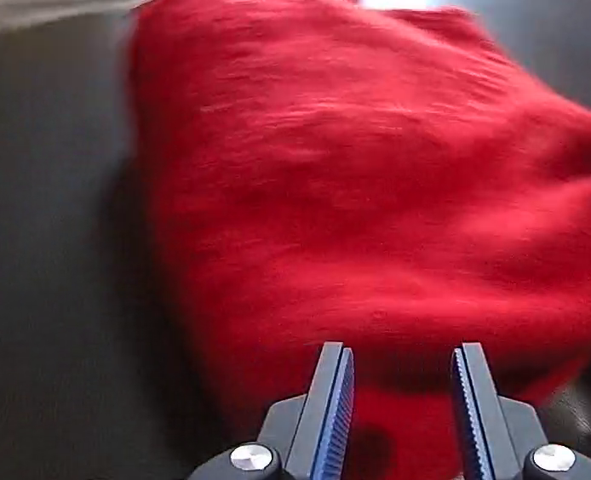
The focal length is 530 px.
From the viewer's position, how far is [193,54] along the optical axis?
0.199 meters

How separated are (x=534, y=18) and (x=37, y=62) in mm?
544

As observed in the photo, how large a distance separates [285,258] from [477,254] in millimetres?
61

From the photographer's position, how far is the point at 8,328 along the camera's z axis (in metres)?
0.192

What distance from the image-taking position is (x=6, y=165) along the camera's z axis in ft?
0.875

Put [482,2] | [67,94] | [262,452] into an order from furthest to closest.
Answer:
[482,2] → [67,94] → [262,452]

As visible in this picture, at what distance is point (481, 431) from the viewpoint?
0.084 meters

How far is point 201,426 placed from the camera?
17.2cm

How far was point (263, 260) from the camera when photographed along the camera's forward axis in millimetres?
155

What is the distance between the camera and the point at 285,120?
0.174 m

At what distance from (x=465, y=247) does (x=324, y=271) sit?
48mm

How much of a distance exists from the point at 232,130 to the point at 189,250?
0.143ft

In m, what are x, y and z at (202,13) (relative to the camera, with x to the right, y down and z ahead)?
(-0.043, -0.094, 0.206)

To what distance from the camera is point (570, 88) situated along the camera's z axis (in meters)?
0.403

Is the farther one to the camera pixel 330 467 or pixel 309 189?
pixel 309 189

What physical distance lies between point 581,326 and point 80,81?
1.123ft

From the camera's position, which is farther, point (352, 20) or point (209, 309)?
point (352, 20)

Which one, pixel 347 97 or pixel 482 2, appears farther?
pixel 482 2

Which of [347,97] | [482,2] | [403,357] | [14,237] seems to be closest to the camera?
[403,357]

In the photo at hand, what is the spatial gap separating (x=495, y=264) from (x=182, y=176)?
109 mm

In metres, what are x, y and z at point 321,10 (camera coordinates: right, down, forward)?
(0.008, -0.101, 0.215)

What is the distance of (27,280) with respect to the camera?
21.2cm

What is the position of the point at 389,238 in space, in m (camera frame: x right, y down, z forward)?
(0.029, 0.000, 0.162)
